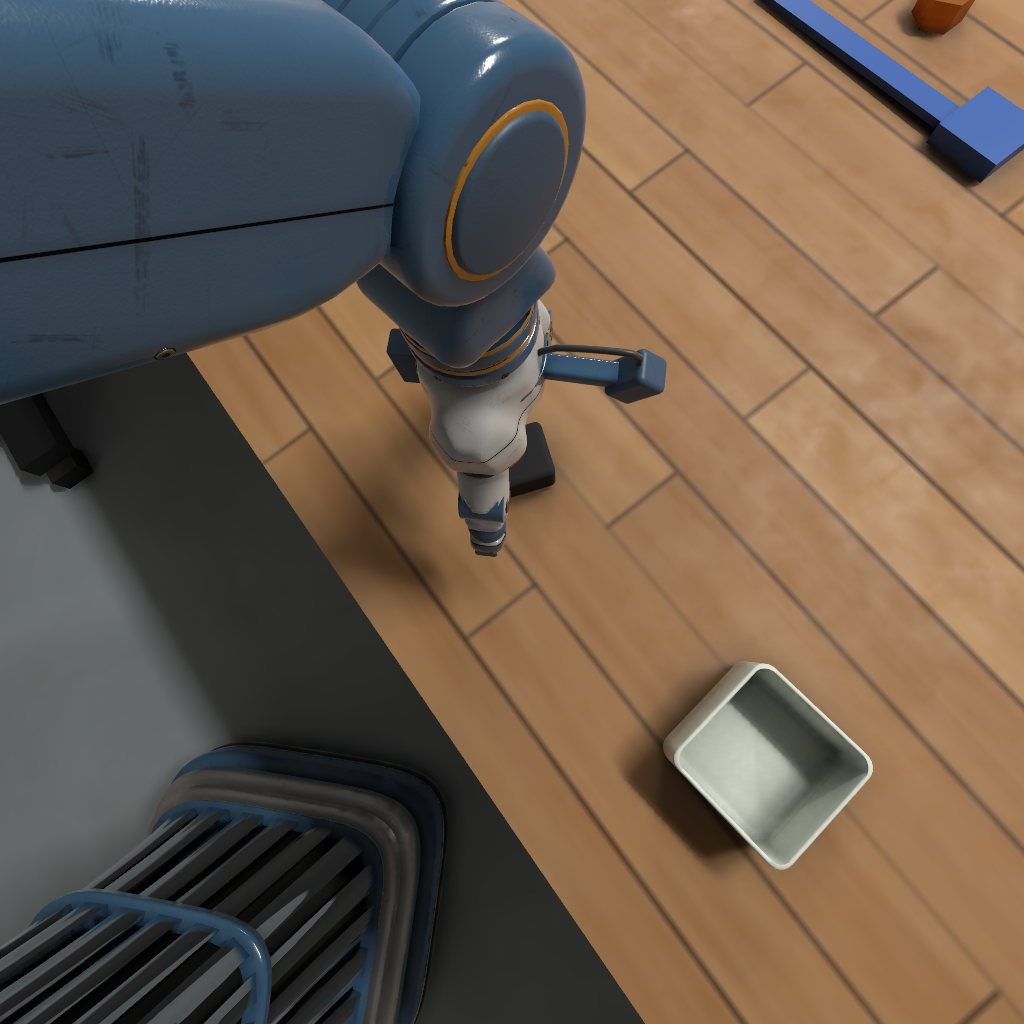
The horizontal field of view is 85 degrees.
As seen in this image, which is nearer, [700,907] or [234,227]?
[234,227]

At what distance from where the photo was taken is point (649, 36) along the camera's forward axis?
20.98 inches

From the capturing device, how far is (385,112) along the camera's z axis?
0.107 metres

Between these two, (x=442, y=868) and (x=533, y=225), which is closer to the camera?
(x=533, y=225)

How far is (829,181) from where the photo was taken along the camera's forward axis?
0.481m

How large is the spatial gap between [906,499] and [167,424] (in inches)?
59.34

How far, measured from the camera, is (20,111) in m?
0.069

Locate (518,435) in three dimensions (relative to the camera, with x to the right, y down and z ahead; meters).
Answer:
(0.003, -0.038, 0.274)

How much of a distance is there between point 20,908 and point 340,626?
860 millimetres

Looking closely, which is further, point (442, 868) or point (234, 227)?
point (442, 868)

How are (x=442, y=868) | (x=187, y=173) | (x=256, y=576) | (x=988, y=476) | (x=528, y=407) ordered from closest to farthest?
(x=187, y=173), (x=528, y=407), (x=988, y=476), (x=442, y=868), (x=256, y=576)

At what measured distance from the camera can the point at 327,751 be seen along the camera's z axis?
1.163 metres

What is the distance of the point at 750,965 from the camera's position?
1.177 feet

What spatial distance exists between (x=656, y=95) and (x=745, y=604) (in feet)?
1.546

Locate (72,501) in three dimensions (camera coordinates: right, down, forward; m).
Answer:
(-1.068, -0.026, 1.346)

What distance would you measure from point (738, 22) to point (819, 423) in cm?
40.8

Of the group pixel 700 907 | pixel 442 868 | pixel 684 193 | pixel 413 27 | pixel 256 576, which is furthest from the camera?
pixel 256 576

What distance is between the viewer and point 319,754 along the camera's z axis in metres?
1.105

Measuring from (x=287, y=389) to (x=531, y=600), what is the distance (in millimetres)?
279

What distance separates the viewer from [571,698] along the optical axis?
0.405 meters

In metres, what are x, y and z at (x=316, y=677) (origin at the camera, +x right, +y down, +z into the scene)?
(-0.423, 0.358, 1.199)

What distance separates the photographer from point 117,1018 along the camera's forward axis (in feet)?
1.672

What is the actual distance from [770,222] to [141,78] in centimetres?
52.1
